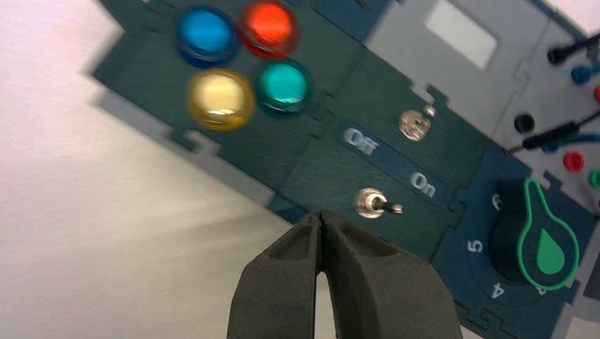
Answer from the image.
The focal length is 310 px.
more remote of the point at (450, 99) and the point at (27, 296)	the point at (450, 99)
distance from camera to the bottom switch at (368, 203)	17.4 cm
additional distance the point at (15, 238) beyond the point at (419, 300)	7.1 cm
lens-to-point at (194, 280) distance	15.5 cm
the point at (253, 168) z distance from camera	16.3 cm
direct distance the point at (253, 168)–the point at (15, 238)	11.5 cm
